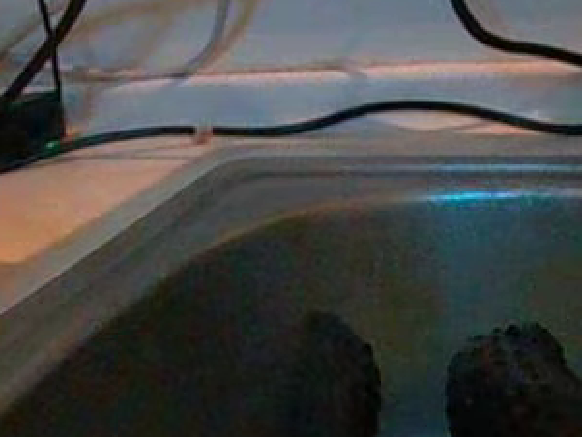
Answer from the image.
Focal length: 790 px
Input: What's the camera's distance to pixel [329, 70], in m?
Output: 0.461m
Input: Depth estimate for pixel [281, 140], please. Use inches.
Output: 18.2in
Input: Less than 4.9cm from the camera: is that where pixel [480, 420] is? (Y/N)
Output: N
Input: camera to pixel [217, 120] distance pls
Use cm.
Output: 48.4cm
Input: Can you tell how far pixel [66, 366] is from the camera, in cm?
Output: 25.8cm
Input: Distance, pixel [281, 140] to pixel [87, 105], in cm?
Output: 13.6cm
